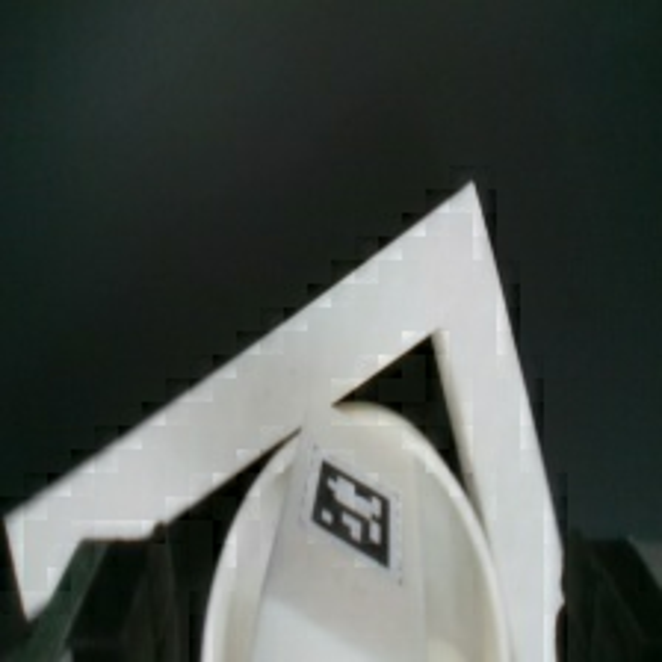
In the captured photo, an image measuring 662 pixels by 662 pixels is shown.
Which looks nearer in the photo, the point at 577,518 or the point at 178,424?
the point at 178,424

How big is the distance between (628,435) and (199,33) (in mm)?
187

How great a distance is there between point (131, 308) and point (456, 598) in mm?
139

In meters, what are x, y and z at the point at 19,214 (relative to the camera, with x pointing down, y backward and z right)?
(-0.025, -0.190, -0.128)

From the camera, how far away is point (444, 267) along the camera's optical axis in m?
0.150

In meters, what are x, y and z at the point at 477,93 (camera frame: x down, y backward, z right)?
(-0.050, -0.180, 0.054)

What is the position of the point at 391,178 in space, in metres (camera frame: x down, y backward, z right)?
(-0.032, -0.182, 0.022)

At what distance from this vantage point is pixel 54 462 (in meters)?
0.188

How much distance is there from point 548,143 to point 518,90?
16 mm

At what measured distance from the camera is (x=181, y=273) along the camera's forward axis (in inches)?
7.32

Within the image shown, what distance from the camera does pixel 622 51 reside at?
177 mm

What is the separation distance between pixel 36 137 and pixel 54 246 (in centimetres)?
2.6

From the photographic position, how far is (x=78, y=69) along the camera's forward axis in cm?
18.9

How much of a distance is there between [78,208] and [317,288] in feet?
0.322

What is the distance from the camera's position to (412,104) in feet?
0.595

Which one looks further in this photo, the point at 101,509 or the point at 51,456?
the point at 51,456

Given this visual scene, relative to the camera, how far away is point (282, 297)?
184mm

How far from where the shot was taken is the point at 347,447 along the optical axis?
13.8 cm

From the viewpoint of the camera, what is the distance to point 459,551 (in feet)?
0.542

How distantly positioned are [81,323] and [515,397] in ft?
0.540

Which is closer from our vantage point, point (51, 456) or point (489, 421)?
point (489, 421)
